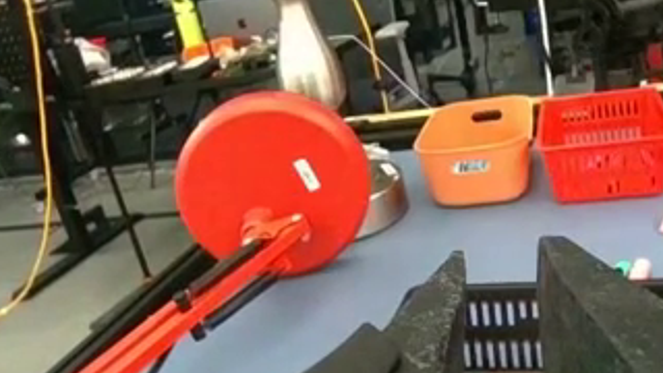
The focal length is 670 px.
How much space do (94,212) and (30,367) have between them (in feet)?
3.457

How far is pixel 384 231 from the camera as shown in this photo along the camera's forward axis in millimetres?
590

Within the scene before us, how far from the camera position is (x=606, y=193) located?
538 mm

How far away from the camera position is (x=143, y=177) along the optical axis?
3.702 m

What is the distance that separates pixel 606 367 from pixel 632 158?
50.1 cm

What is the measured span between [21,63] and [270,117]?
198.0 centimetres

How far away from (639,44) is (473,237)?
304mm

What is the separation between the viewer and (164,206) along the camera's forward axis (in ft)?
10.793

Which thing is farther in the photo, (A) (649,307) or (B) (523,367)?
(B) (523,367)

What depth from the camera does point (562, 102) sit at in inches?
25.03

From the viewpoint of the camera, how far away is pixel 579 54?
0.704 metres

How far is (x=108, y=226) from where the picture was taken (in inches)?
124.73

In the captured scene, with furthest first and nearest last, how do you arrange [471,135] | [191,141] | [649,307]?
[471,135], [191,141], [649,307]

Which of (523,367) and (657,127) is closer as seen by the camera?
(523,367)

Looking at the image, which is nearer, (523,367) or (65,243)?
(523,367)

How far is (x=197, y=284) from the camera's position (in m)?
0.429

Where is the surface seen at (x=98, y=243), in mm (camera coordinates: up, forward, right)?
(-239, 3042, -979)

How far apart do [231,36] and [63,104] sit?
0.587 meters

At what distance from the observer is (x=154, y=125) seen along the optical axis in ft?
11.549

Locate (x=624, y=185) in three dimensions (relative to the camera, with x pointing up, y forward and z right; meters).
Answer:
(0.000, 0.530, 0.244)

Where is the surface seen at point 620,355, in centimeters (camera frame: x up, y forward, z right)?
(-1.7, 6.4, 2.9)

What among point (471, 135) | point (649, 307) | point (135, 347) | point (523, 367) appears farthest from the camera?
point (471, 135)

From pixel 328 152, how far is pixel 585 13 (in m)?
0.360
